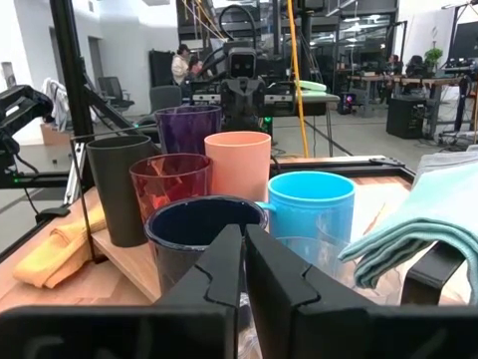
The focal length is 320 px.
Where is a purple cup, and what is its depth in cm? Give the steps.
Location: (188, 123)
Edges: (158, 130), (219, 130)
Apparent span = 219 - 158 = 61 px
Physical span: about 7.9 cm
Depth = focal length * physical span / apparent span = 320 * 7.9 / 61 = 41.4 cm
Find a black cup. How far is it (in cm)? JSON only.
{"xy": [115, 153], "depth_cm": 37.1}
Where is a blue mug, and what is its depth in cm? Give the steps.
Location: (301, 220)
Edges: (269, 201), (352, 211)
Apparent span = sqrt((352 - 269)^2 + (211 - 201)^2) = 84 px
Physical span: about 7.9 cm
Depth = focal length * physical span / apparent span = 320 * 7.9 / 84 = 30.1 cm
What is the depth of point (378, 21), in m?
5.399
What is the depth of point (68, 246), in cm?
43.3
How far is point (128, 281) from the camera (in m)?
0.419
